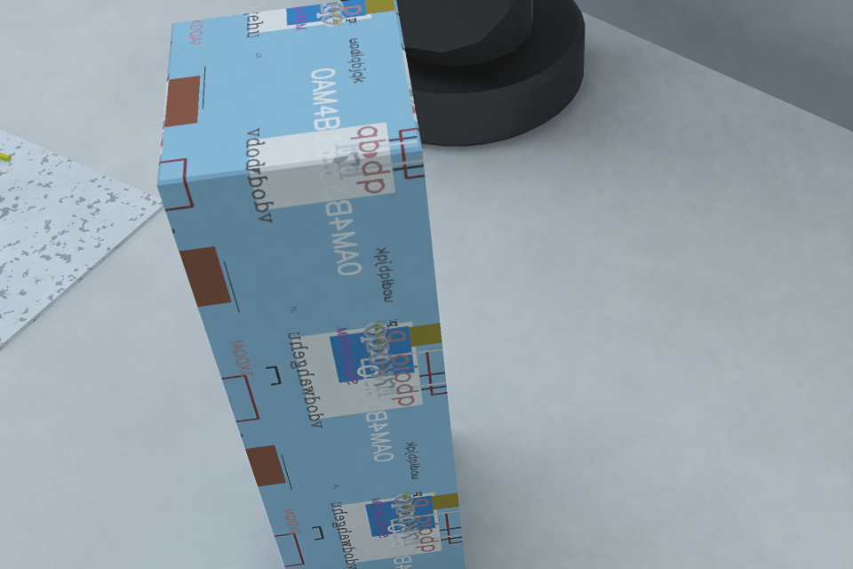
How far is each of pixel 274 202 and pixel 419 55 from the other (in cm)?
33.8

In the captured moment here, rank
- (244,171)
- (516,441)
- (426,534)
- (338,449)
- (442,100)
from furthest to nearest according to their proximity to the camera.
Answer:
1. (442,100)
2. (516,441)
3. (426,534)
4. (338,449)
5. (244,171)

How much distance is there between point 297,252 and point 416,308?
0.040 metres

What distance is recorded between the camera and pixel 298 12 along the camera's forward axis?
1.024ft

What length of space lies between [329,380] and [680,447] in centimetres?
18.8

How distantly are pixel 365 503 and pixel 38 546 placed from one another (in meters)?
0.156

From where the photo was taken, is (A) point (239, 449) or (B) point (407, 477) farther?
(A) point (239, 449)

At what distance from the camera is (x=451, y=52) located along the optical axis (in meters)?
0.583

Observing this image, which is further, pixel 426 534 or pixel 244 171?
pixel 426 534

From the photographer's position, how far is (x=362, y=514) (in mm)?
376

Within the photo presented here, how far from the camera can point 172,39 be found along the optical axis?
0.307 metres

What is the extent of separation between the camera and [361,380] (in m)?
0.325

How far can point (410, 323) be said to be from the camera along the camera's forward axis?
309mm

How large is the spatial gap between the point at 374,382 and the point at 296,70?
9.5cm

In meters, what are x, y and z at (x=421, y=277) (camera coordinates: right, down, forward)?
(-0.001, -0.002, 0.297)

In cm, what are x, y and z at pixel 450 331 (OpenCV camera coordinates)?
(1.1, 2.2, 50.4)

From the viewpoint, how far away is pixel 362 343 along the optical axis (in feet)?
1.028

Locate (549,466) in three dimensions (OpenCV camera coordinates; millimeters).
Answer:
(51, 75, 449)

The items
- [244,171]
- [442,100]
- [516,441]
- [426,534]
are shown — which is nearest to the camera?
[244,171]

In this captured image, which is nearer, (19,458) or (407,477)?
(407,477)

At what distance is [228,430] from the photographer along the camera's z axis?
47.4 centimetres

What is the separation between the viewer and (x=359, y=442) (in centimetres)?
34.7
